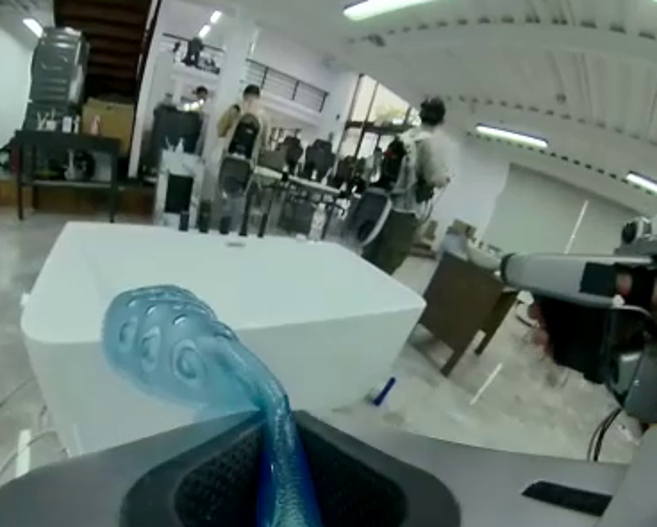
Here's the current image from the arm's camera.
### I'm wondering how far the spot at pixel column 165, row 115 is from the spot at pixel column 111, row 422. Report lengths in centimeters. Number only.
333

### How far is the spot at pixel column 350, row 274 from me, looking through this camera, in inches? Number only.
52

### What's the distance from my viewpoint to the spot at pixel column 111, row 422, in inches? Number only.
19

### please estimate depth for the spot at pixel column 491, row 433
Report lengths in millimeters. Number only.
1397

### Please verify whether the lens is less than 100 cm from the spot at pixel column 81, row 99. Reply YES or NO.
NO.

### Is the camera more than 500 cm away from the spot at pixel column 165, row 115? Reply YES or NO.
NO.

